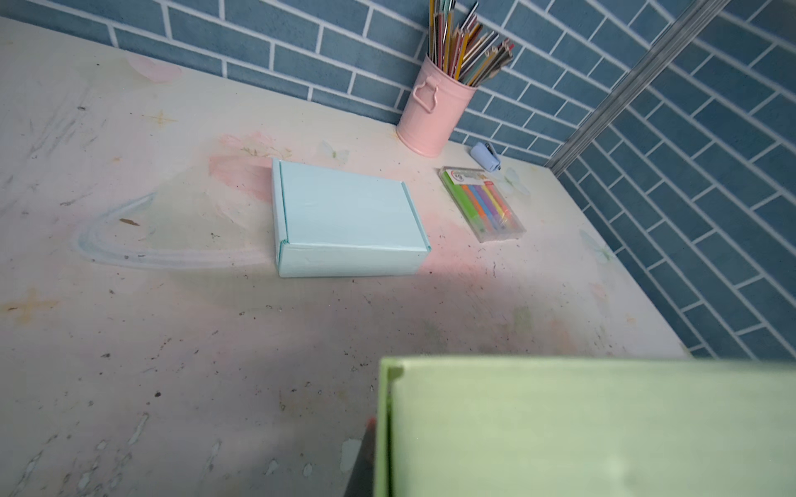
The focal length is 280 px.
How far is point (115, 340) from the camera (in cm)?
19.0
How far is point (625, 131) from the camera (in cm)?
64.1
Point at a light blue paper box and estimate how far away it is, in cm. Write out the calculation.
Pixel: (346, 221)
Endpoints: (274, 218), (418, 217)
Size in pixels = √((418 − 274)² + (218 − 217)²) = 144 px
Real size ≈ 15.4 cm
Distance from the camera = focal length × real size / size in pixels = 280 × 15.4 / 144 = 29.9 cm
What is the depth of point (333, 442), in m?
0.207
